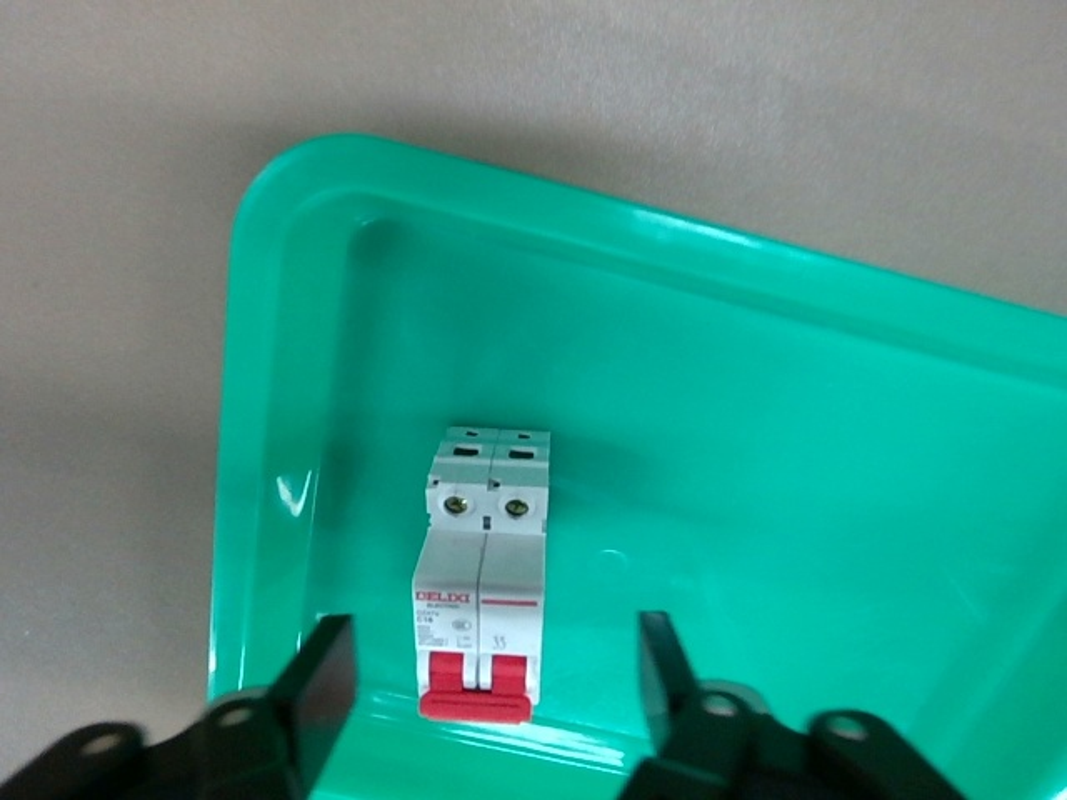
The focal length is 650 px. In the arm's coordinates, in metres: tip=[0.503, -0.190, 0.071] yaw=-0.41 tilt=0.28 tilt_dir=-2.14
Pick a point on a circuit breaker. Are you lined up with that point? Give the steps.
Circuit breaker: at (479, 574)
Going straight down, the gripper lands at: (498, 613)
Offset right in the picture ≈ -0.006 m
Offset up in the picture ≈ 0.008 m
Picture right, in the arm's axes = (cos(yaw), sin(yaw)) = (cos(-0.41), sin(-0.41)) = (0.917, -0.399)
Picture up, in the arm's axes = (-sin(yaw), cos(yaw)) = (0.399, 0.917)
Move = offset right · picture right + offset up · picture up = -0.006 · (0.917, -0.399) + 0.008 · (0.399, 0.917) = (-0.002, 0.010) m
Target = tip + move = (0.503, -0.190) + (-0.002, 0.010) = (0.501, -0.180) m
Length of the move = √((-0.002)² + 0.010²) = 0.010 m
Lined up (within 0.02 m)? 0.010 < 0.02, so yes
